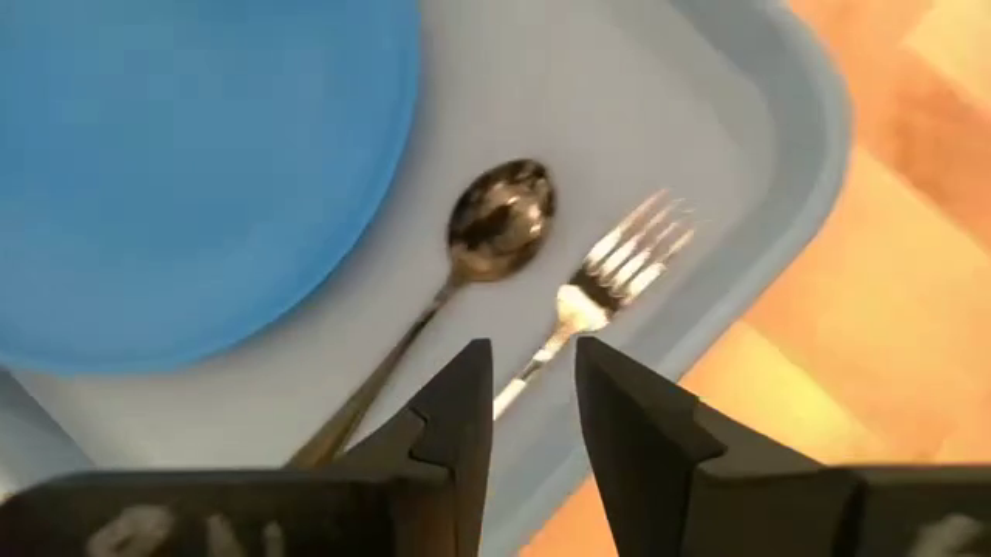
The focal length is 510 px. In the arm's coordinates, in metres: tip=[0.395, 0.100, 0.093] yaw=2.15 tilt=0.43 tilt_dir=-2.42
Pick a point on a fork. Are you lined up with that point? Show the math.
Fork: pixel (629, 254)
Going straight down, the gripper lands at: (537, 341)
Gap right in the image ≈ 0.040 m
Gap up in the image ≈ 0.037 m
Image right, in the arm's axes = (cos(yaw), sin(yaw)) = (cos(2.15), sin(2.15)) = (-0.547, 0.837)
Image up, in the arm's axes = (-sin(yaw), cos(yaw)) = (-0.837, -0.547)
Move = gap right · image right + gap up · image up = 0.040 · (-0.547, 0.837) + 0.037 · (-0.837, -0.547) = (-0.053, 0.013) m
Target = tip + move = (0.395, 0.100) + (-0.053, 0.013) = (0.342, 0.113) m
Length of the move = √((-0.053)² + 0.013²) = 0.055 m
Lined up (within 0.02 m)? 0.055 ≥ 0.02, so no
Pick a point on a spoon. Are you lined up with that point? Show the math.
Spoon: pixel (496, 217)
Going straight down, the gripper lands at: (537, 341)
Gap right in the image ≈ -0.016 m
Gap up in the image ≈ 0.052 m
Image right, in the arm's axes = (cos(yaw), sin(yaw)) = (cos(2.15), sin(2.15)) = (-0.547, 0.837)
Image up, in the arm's axes = (-sin(yaw), cos(yaw)) = (-0.837, -0.547)
Move = gap right · image right + gap up · image up = -0.016 · (-0.547, 0.837) + 0.052 · (-0.837, -0.547) = (-0.035, -0.042) m
Target = tip + move = (0.395, 0.100) + (-0.035, -0.042) = (0.360, 0.058) m
Length of the move = √((-0.035)² + (-0.042)²) = 0.055 m
Lined up (within 0.02 m)? 0.055 ≥ 0.02, so no
